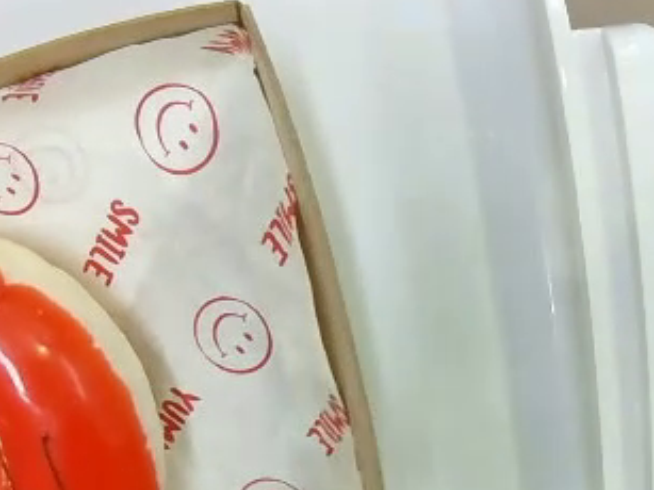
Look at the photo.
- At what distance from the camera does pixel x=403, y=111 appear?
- around 15.2 centimetres
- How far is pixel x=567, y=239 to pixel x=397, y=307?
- around 3.8 centimetres
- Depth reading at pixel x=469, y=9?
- around 14.7 centimetres
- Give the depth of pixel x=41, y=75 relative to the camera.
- around 14.8 centimetres
